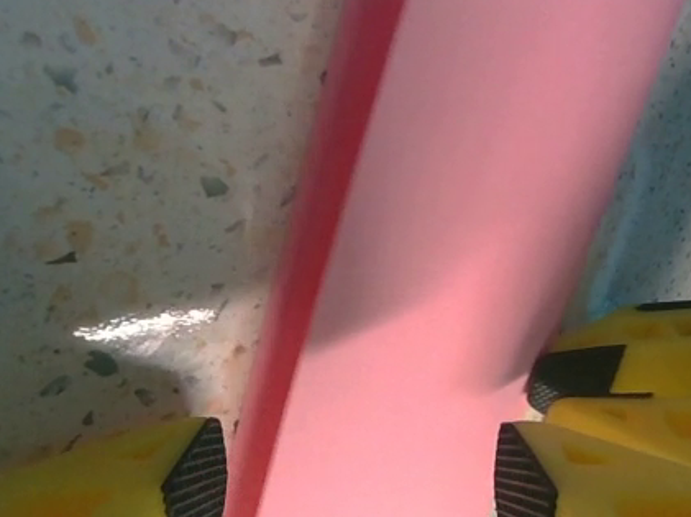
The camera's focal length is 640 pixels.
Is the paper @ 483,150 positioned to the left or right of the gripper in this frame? right
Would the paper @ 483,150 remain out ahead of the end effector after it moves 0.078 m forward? no
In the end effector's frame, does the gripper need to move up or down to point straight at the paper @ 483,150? up
